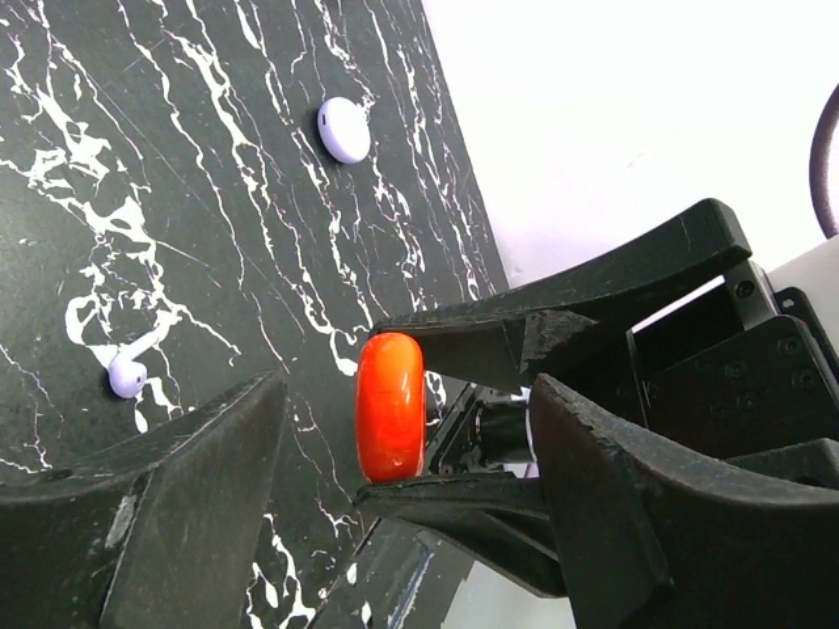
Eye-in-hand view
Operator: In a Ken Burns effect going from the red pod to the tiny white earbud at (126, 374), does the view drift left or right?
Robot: left
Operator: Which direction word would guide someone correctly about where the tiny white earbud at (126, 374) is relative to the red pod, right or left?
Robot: left
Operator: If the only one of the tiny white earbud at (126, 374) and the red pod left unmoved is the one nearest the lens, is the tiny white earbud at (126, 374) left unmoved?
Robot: no
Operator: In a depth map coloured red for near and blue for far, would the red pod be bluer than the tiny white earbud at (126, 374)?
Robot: no
